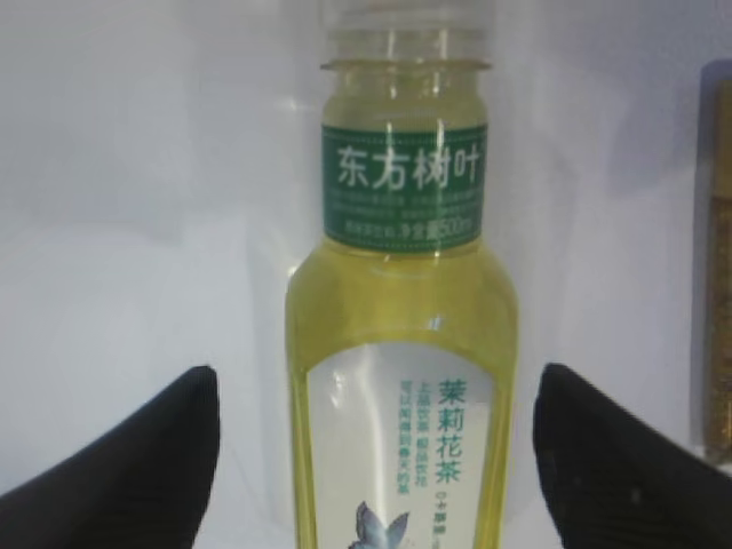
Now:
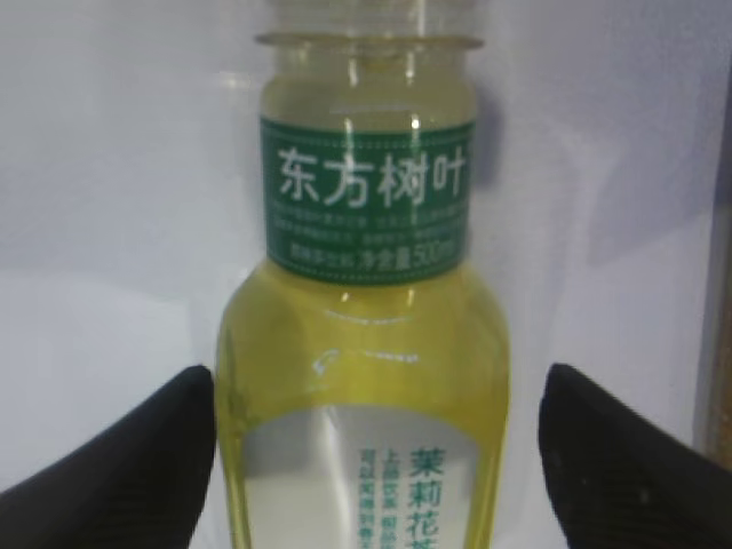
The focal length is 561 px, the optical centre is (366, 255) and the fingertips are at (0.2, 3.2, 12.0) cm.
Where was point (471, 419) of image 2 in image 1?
[487, 360]
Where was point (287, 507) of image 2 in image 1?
[341, 429]
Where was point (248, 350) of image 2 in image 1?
[312, 303]
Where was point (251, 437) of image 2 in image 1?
[314, 370]
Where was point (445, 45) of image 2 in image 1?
[462, 66]
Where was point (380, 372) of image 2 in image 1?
[415, 317]
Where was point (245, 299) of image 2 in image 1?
[309, 265]
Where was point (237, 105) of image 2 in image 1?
[301, 124]
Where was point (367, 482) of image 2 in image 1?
[405, 407]
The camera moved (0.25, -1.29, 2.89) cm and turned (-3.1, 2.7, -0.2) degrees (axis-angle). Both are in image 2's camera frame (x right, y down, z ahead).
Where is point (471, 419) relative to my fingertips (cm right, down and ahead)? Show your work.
Match in image 1: (487, 360)
Lens distortion: small
With the camera's turn undone = (487, 360) rotated by (3.1, -2.7, 0.2) degrees = (458, 328)
Disparity in y = 328 − 419 = -91 px
Pixels from centre = 328 − 255 = 73 px
Depth = (focal length × move down − pixels from centre × move ahead) ÷ disparity = (561 × (-1.29) − 73 × 2.89) ÷ (-91) = (-723.69 − 210.97) ÷ (-91) = -934.66 ÷ (-91) = 10.3 cm
Right of the camera = (x − centre x) × depth ÷ focal length = (471 − 366) × 10.3 ÷ 561 = 1.9 cm
Down from the camera = (y − centre y) × depth ÷ focal length = (419 − 255) × 10.3 ÷ 561 = 3.0 cm
Offset = (right, down, depth) − fingertips = (1.9, 3.0, 10.3) − (0.2, 3.2, 12.0) = (1.7, -0.2, -1.7) cm
If I closed now, would that point be between the fingertips? yes
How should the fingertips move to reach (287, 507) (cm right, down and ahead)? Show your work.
Match in image 1: (341, 429)
Lens distortion: small
With the camera's turn undone = (341, 429) rotated by (3.1, -2.7, 0.2) degrees = (314, 397)
Disparity in y = 397 − 507 = -110 px
Pixels from centre = 397 − 255 = 142 px
Depth = (focal length × move down − pixels from centre × move ahead) ÷ disparity = (561 × (-1.29) − 142 × 2.89) ÷ (-110) = (-723.69 − 410.38) ÷ (-110) = -1134.07 ÷ (-110) = 10.3 cm
Right of the camera = (x − centre x) × depth ÷ focal length = (287 − 366) × 10.3 ÷ 561 = -1.5 cm
Down from the camera = (y − centre y) × depth ÷ focal length = (507 − 255) × 10.3 ÷ 561 = 4.6 cm
Offset = (right, down, depth) − fingertips = (-1.5, 4.6, 10.3) − (0.2, 3.2, 12.0) = (-1.7, 1.4, -1.7) cm
If I closed now, would that point be between the fingertips? yes
